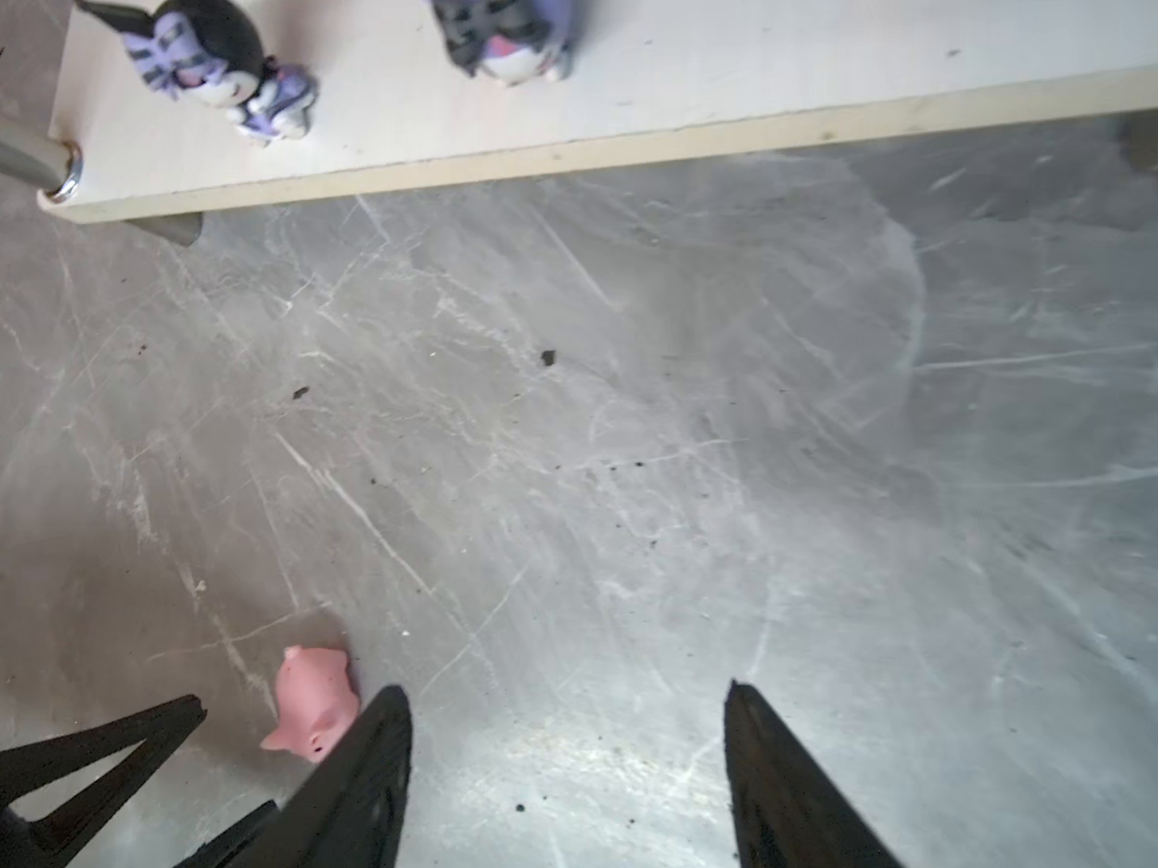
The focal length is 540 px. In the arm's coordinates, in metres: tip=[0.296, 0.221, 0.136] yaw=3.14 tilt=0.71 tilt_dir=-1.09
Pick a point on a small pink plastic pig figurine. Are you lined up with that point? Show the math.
Small pink plastic pig figurine: at (320, 705)
Where the gripper would land if lowered vertically: (679, 592)
Gap right in the picture ≈ -0.161 m
Gap up in the picture ≈ -0.052 m
Picture right, in the arm's axes = (cos(yaw), sin(yaw)) = (cos(3.14), sin(3.14)) = (-1.000, 0.002)
Picture up, in the arm's axes = (-sin(yaw), cos(yaw)) = (-0.002, -1.000)
Move = gap right × picture right + gap up × picture up = -0.161 × (-1.000, 0.002) + (-0.052) × (-0.002, -1.000) = (0.161, 0.052) m
New position = tip + move = (0.296, 0.221) + (0.161, 0.052) = (0.457, 0.273) m
Length of the move = √(0.161² + 0.052²) = 0.169 m
Lined up (within 0.02 m)? 0.169 ≥ 0.02, so no
